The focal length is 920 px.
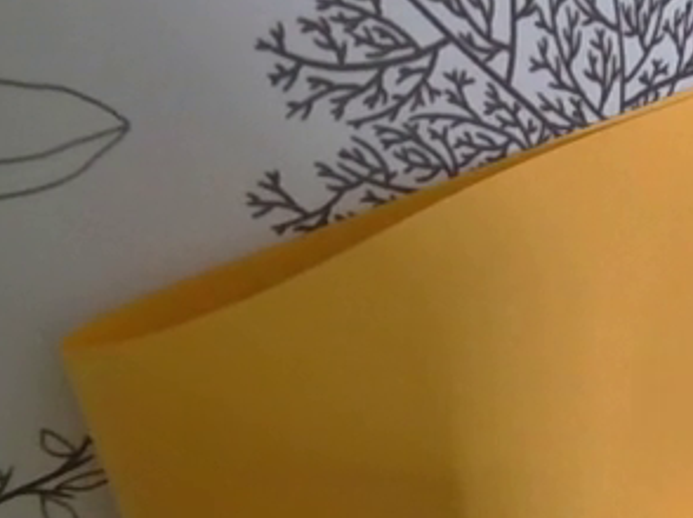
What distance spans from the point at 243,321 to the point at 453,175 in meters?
0.022

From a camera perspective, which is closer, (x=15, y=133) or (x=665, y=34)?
(x=15, y=133)

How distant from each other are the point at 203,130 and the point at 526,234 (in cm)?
3.1

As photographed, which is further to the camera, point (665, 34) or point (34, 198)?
point (665, 34)

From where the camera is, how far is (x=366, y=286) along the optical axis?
7.7 cm

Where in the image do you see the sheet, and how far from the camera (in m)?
(583,413), 0.090 m

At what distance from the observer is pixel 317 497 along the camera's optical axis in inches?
3.11

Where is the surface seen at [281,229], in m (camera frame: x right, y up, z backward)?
(-0.005, 0.002, -0.074)

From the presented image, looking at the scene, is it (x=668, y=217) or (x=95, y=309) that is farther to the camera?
(x=668, y=217)

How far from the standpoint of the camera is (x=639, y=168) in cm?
8.7

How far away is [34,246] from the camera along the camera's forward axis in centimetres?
6.7

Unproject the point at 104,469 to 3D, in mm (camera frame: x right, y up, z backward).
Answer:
(-18, -16, -72)

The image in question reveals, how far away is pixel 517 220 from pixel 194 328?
30mm

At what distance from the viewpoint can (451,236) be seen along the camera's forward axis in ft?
0.260

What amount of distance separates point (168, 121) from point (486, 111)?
0.027 m

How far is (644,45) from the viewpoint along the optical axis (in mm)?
85

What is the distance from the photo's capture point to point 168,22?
6.7cm

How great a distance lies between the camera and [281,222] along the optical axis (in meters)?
0.074
